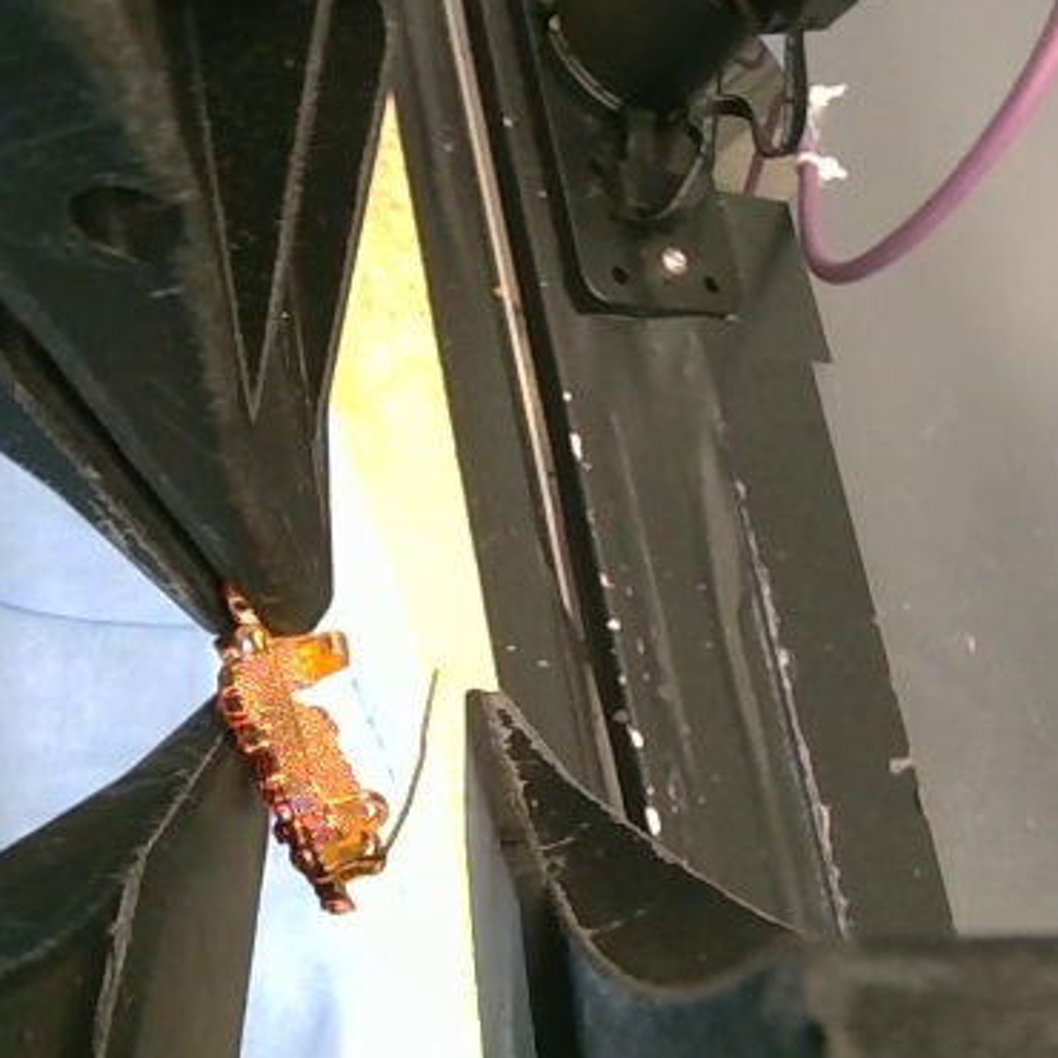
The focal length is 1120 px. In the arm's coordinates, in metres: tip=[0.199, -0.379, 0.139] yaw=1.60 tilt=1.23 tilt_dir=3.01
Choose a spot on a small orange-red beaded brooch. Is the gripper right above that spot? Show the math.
Small orange-red beaded brooch: pixel (330, 819)
Going straight down, the gripper lands at: (152, 803)
Offset right in the image: about -0.009 m (measured in the arm's xy plane; from this camera angle, the point appears right of the landing spot)
Offset up in the image: about -0.016 m
Image right, in the arm's axes = (cos(yaw), sin(yaw)) = (cos(1.60), sin(1.60)) = (-0.029, 1.000)
Image up, in the arm's axes = (-sin(yaw), cos(yaw)) = (-1.000, -0.029)
Move = offset right * image right + offset up * image up = -0.009 * (-0.029, 1.000) + (-0.016) * (-1.000, -0.029) = (0.016, -0.009) m
Goal = tip + move = (0.199, -0.379) + (0.016, -0.009) = (0.215, -0.388) m
Length of the move = sqrt(0.016^2 + (-0.009)^2) = 0.018 m
Lined up (within 0.02 m)? 0.018 < 0.02, so yes
